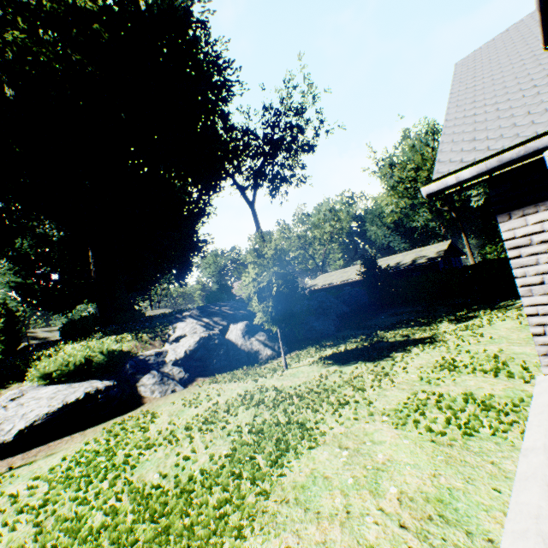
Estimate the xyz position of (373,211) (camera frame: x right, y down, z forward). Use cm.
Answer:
(2705, -1684, 7431)

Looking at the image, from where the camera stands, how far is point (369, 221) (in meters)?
75.8

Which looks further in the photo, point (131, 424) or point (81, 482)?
point (131, 424)

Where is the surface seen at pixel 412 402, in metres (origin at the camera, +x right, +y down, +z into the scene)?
(2.62, 2.44, 5.19)

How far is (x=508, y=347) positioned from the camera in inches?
272

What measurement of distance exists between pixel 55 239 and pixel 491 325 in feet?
86.6

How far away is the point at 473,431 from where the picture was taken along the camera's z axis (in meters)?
3.81

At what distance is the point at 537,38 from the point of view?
5.13 m

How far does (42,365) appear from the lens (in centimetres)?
955

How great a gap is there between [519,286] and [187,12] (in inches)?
894

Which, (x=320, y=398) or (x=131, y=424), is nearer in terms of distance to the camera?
(x=320, y=398)

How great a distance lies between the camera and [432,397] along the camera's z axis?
5.17 metres

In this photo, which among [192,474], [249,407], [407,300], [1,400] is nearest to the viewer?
[192,474]

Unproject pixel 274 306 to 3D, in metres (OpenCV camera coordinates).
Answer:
(0.01, 1.08, 8.95)

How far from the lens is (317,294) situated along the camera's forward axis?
22.5 metres

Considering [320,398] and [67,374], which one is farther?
[67,374]

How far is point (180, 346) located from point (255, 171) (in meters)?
16.3

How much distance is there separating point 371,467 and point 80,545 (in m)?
3.67

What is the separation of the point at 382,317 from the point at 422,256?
19865 mm

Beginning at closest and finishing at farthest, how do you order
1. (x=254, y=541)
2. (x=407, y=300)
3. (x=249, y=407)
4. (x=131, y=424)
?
(x=254, y=541), (x=249, y=407), (x=131, y=424), (x=407, y=300)

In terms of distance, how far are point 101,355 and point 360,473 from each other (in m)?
9.70

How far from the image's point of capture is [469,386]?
5.20 metres

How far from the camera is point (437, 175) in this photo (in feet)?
12.0
